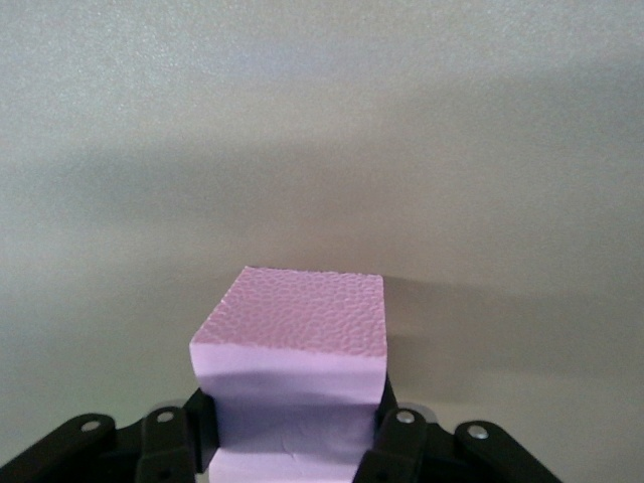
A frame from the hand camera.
[request] is there a pink block here
[reply] Yes.
[request] Quick one: depth of point x=127, y=325? Measure in cm. Just the number.
[reply] 19.2
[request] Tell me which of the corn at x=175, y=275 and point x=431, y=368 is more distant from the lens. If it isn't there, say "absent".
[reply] absent
[request] For this image, determine the depth of point x=94, y=197. Measure in cm. Just the number.
[reply] 16.6
